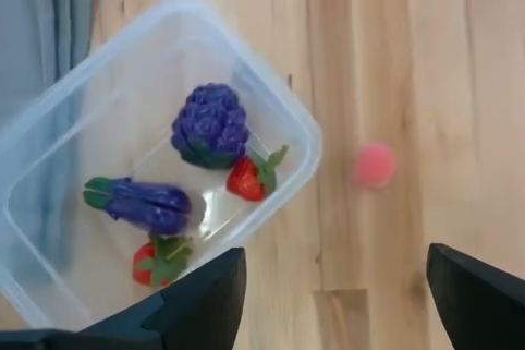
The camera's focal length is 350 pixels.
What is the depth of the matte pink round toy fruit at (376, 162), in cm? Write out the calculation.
Actual span ≈ 3.0 cm
Edge pixels: (373, 186), (379, 144)
Span in pixels = √((379 - 373)² + (186 - 144)²) = 42 px
Distance = focal length × actual span / span in pixels = 350 × 3.0 / 42 = 25.0 cm
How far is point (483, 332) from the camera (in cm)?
7.8
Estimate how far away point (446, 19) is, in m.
0.270
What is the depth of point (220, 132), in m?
0.219
